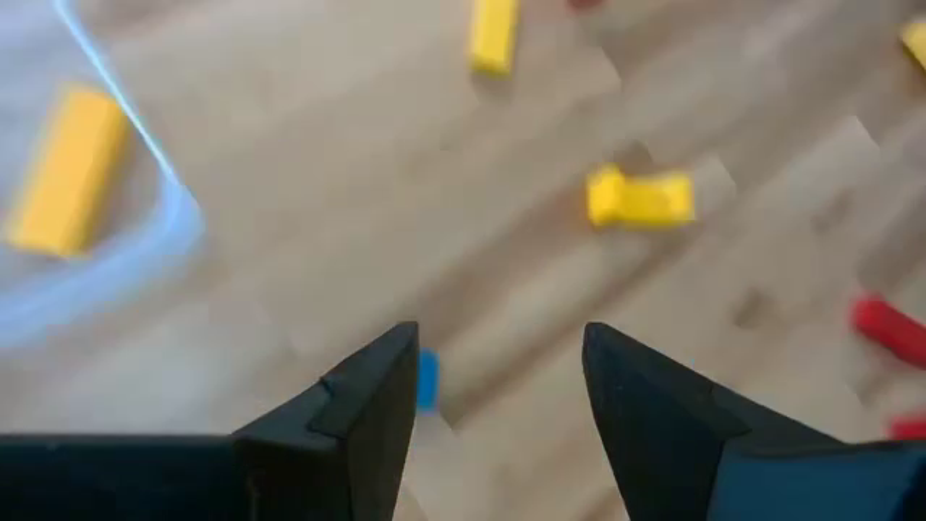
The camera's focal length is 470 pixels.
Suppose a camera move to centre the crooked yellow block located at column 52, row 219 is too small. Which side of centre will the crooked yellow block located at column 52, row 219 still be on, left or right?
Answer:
Left.
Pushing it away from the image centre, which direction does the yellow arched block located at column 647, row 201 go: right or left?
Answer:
Right.
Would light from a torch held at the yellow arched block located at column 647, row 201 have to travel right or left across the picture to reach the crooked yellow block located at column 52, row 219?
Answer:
Left.
